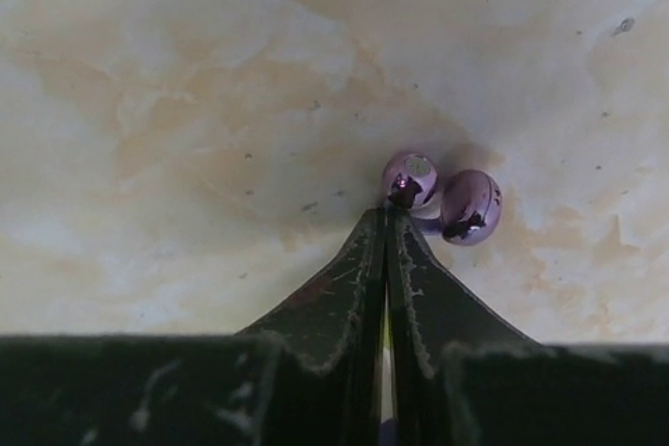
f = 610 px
Operator: What side-to-side motion aligns the claw with the earbud at <470, 204>?
Robot: right 0.8 inches
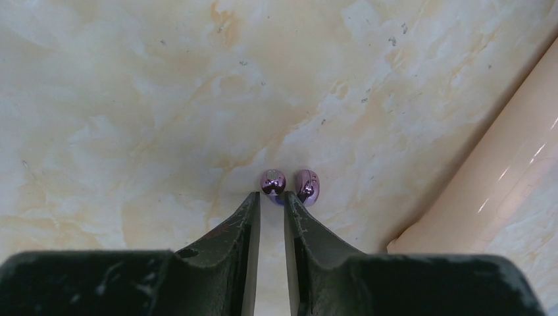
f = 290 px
Operator: What side-to-side motion aligns the claw with the glossy pinkish-purple earbud at <306, 184>?
Robot: right 0.7 inches
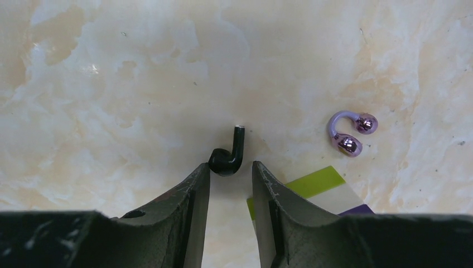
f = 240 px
Operator: What side-to-side motion aligns the claw with the black earbud at <225, 161>?
Robot: left 0.1 inches
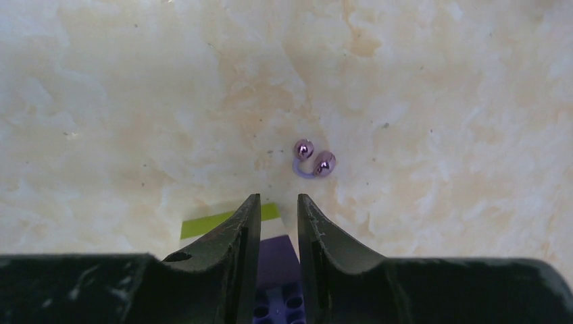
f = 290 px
Operator: What side-to-side motion aligns the claw with the glossy purple earbud at <325, 161>?
Robot: right 1.2 inches
